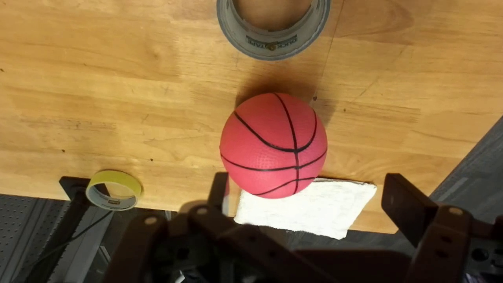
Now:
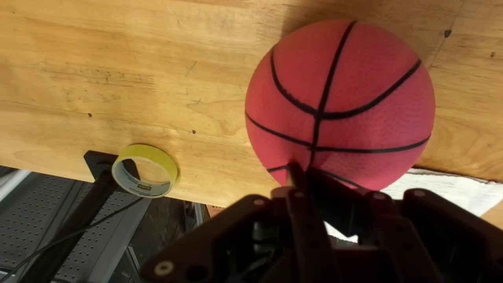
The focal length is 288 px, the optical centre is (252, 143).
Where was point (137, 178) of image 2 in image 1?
[107, 195]
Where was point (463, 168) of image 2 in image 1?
[346, 175]
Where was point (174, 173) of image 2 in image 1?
[138, 190]
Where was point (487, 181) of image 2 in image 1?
[363, 183]
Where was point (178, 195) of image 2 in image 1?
[144, 205]
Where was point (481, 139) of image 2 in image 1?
[352, 157]
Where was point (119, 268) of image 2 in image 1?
[93, 266]
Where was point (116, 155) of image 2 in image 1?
[88, 179]
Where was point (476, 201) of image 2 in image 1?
[358, 196]
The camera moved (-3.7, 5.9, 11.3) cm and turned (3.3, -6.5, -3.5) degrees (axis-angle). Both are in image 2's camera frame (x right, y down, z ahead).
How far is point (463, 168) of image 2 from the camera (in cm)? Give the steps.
Same point in image 1: (346, 175)
Lens distortion: small
With the camera's turn undone = (346, 175) rotated by (-3.3, 6.5, 3.5) degrees = (382, 201)
Disparity in x = 382 - 463 = -81 px
Pixels from centre = 382 - 252 = 130 px
Depth = (focal length * move right - pixels from centre * move ahead) / disparity = (288 * (-3.7) - 130 * 11.3) / (-81) = (-1065.6 - 1469) / (-81) = -2534.6 / (-81) = 31.3 cm
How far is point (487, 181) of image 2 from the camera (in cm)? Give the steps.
Same point in image 1: (363, 183)
Lens distortion: small
With the camera's turn undone = (363, 183) rotated by (-3.3, 6.5, 3.5) degrees = (400, 211)
Disparity in x = 400 - 487 = -87 px
Pixels from centre = 400 - 252 = 148 px
Depth = (focal length * move right - pixels from centre * move ahead) / disparity = (288 * (-3.7) - 148 * 11.3) / (-87) = (-1065.6 - 1672.4) / (-87) = -2738 / (-87) = 31.5 cm
